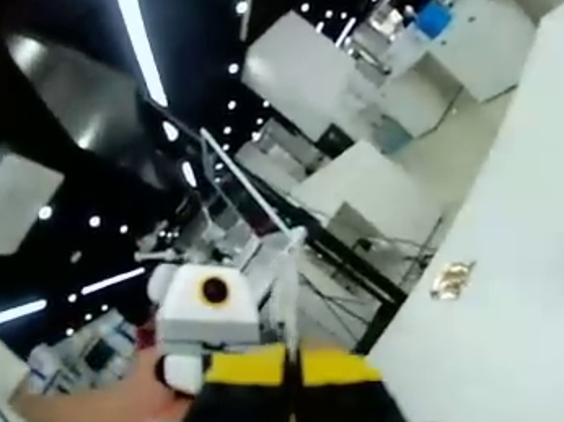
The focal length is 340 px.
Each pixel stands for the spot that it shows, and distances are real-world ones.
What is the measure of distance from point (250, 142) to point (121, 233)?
2.45 meters

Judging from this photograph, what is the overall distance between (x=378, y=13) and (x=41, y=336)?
7.40 meters

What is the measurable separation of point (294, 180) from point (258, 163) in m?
0.61

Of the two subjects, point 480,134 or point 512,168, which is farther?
point 480,134

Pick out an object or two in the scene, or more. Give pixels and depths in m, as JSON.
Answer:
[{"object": "white tabletop", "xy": [553, 362], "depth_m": 0.199}]

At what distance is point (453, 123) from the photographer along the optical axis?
2950mm

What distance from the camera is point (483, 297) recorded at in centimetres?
34.6

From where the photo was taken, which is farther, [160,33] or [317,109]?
[317,109]

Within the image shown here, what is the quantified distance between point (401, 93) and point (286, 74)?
1646 millimetres

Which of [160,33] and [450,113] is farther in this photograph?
[450,113]

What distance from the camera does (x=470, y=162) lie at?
2.16 m

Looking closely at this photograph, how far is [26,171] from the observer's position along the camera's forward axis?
82.62 inches

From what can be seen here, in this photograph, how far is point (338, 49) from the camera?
14.322ft

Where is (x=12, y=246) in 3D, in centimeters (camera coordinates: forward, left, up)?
(238.4, 246.6, -36.1)

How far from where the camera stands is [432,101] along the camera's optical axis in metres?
3.32

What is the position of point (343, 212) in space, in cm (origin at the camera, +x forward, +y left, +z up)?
(201.8, -36.5, -1.1)

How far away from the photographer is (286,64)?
4286mm

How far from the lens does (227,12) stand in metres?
3.38
